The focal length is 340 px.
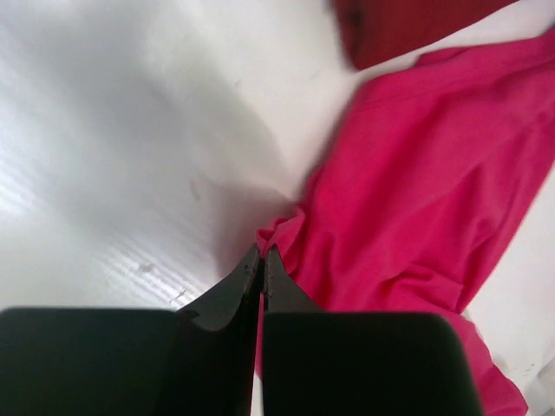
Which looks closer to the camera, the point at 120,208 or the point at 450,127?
the point at 120,208

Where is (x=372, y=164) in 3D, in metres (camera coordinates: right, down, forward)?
(0.057, -0.028, 0.204)

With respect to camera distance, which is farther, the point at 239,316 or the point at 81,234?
the point at 81,234

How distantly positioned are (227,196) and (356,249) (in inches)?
3.32

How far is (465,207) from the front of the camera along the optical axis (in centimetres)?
26.2

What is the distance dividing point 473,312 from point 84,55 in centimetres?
42.0

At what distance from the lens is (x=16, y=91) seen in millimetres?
133

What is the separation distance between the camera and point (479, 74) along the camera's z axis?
0.710 feet

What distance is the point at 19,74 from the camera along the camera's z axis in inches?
5.16

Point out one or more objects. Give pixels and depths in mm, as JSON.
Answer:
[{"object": "magenta shirt", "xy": [416, 199], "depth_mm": 208}]

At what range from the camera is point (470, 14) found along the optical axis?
0.187 metres

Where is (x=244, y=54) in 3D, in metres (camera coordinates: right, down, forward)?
(-0.016, -0.075, 0.162)

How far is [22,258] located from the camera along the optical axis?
160mm

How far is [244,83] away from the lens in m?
0.168

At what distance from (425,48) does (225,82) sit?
0.406 ft

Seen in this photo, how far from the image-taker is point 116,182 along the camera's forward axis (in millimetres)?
163

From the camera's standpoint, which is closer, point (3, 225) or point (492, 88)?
point (3, 225)

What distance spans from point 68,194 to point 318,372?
0.533ft
